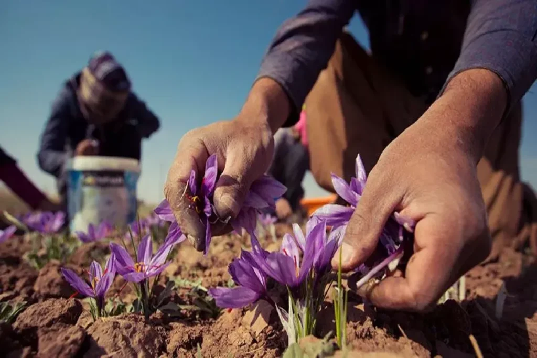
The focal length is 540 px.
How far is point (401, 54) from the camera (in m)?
1.63
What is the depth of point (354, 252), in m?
0.89
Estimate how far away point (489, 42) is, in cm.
102.8
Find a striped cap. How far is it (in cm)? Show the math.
Location: (109, 72)
Edge pixels: (93, 55), (127, 90)
Size in pixels = √((127 − 93)² + (90 − 55)²) = 49 px
Actual size ≈ 21.3 cm
Depth = focal length × actual size / size in pixels = 540 × 21.3 / 49 = 234.7 cm
